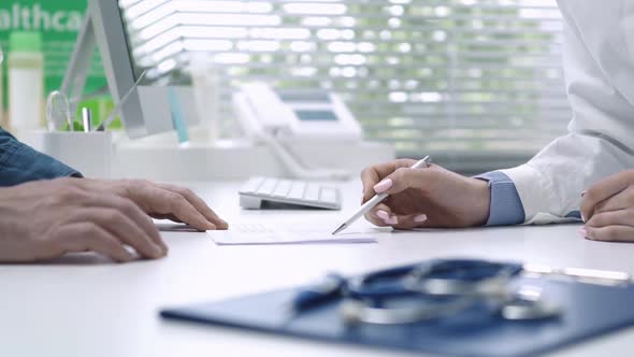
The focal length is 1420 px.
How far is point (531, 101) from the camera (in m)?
3.180
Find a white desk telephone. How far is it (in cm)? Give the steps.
Location: (296, 123)
Endpoints: (233, 101), (358, 141)
Span in the image = √((358 − 233)² + (141 − 101)²) = 131 px
True span ≈ 23.1 cm
Distance = focal length × true span / span in the image = 1420 × 23.1 / 131 = 250.4 cm
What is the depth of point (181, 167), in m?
2.385
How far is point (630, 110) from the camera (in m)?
1.619
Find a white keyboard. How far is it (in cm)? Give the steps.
Location: (288, 194)
Endpoints: (239, 191), (340, 196)
Span in the image = √((340 − 239)² + (196 − 191)²) = 101 px
True span ≈ 13.0 cm
Distance = focal length × true span / span in the image = 1420 × 13.0 / 101 = 182.8 cm
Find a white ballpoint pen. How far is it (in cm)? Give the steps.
Location: (375, 200)
Endpoints: (333, 234), (429, 157)
Span in the image = √((429 − 333)² + (234 − 157)²) = 123 px
True span ≈ 13.0 cm
Distance = focal length × true span / span in the image = 1420 × 13.0 / 123 = 150.1 cm
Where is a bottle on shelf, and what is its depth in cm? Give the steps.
Location: (25, 82)
Endpoints: (25, 31), (25, 134)
Span in the image = 134 − 31 = 103 px
True span ≈ 17.8 cm
Distance = focal length × true span / span in the image = 1420 × 17.8 / 103 = 245.4 cm
